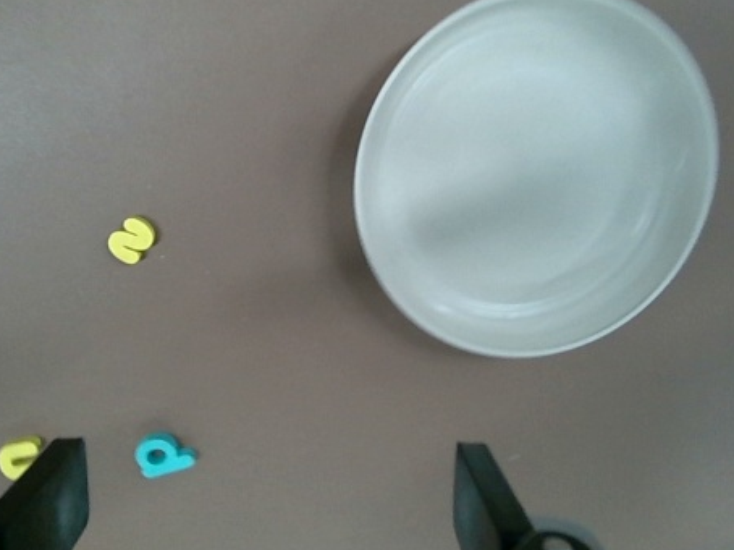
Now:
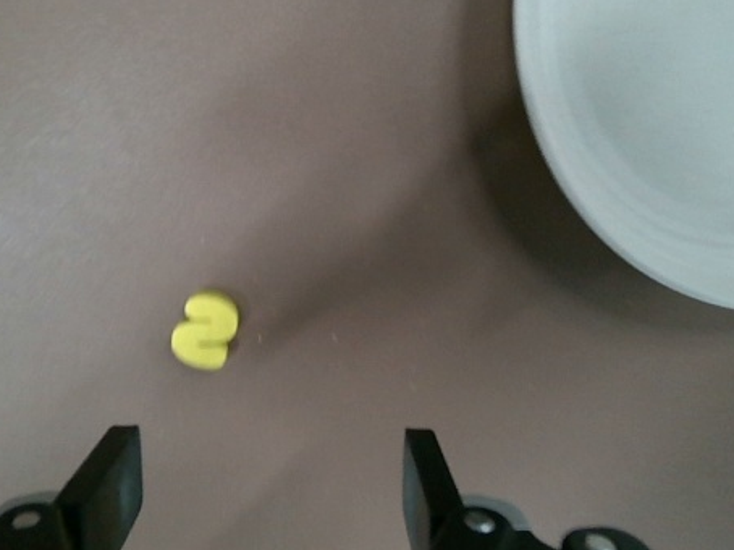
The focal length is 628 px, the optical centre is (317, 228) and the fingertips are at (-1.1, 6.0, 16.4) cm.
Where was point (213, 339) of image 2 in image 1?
[134, 246]
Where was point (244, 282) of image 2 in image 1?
[165, 219]
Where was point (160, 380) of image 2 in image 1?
[96, 259]
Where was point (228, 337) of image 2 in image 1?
[144, 248]
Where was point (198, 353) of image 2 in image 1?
[122, 250]
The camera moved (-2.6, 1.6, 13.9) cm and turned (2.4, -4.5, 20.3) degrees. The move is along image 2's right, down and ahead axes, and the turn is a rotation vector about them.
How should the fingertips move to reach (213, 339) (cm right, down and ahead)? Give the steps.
Same point in image 1: (134, 246)
Lens distortion: small
Without the rotation = (134, 246) rotated by (-2.4, 4.5, -20.3) degrees = (207, 324)
Shift in y = 324 - 339 = -15 px
Pixels from centre = 324 - 228 = 96 px
Depth = (focal length · move down - pixels from centre · move ahead) / shift = (628 · 1.6 - 96 · 13.9) / (-15) = (1004.8 - 1334.4) / (-15) = -329.6 / (-15) = 22.0 cm
Right of the camera = (x - centre x) · depth / focal length = (213 - 317) · 22.0 / 628 = -3.6 cm
Down from the camera = (y - centre y) · depth / focal length = (339 - 228) · 22.0 / 628 = 3.9 cm
From the fingertips = (right, down, depth) - fingertips = (-3.6, 3.9, 22.0) - (-1.1, 6.0, 16.4) = (-2.5, -2.1, 5.6) cm
Would closing now pinch that exact spot? no
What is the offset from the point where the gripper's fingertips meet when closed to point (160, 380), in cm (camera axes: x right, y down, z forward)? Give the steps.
Same point in image 1: (96, 259)
Lens distortion: small
Without the rotation = (96, 259) rotated by (-2.4, 4.5, -20.3) degrees = (176, 349)
Shift in y = 349 - 380 = -31 px
Pixels from centre = 349 - 228 = 121 px
Depth = (focal length · move down - pixels from centre · move ahead) / shift = (628 · 1.6 - 121 · 13.9) / (-31) = (1004.8 - 1681.9) / (-31) = -677.1 / (-31) = 21.8 cm
Right of the camera = (x - centre x) · depth / focal length = (160 - 317) · 21.8 / 628 = -5.5 cm
Down from the camera = (y - centre y) · depth / focal length = (380 - 228) · 21.8 / 628 = 5.3 cm
From the fingertips = (right, down, depth) - fingertips = (-5.5, 5.3, 21.8) - (-1.1, 6.0, 16.4) = (-4.4, -0.7, 5.4) cm
Would closing now pinch that exact spot? no
